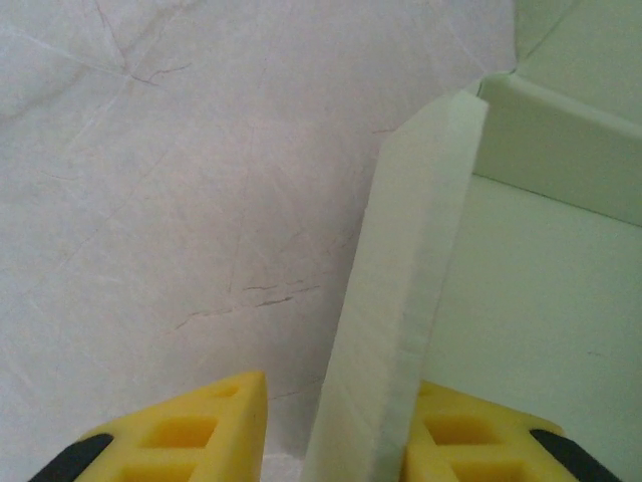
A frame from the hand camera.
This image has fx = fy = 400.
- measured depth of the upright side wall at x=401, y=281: 2.5 in
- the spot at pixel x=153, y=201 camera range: 4.0 in
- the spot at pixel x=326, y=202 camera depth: 4.3 in
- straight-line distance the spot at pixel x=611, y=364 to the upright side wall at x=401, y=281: 4.6 in
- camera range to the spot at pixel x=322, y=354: 4.4 in
